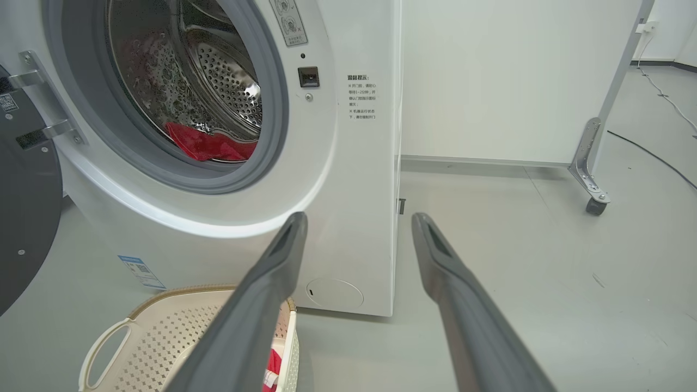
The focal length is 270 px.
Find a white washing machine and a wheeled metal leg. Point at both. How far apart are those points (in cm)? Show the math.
White washing machine: pixel (148, 64), depth: about 55.4 cm
Wheeled metal leg: pixel (599, 202), depth: about 69.3 cm
Difference in the image plane: about 113.4 cm
Depth difference = 69.3 - 55.4 = 13.9 cm
Total distance = sqrt(difference in the image plane^2 + depth difference^2) = sqrt(113.4^2 + 13.9^2) = 114.2 cm
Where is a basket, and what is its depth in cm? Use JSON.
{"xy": [167, 323], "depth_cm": 46.7}
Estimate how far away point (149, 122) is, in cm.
45.0
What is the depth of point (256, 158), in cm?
35.2
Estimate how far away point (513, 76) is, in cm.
69.5
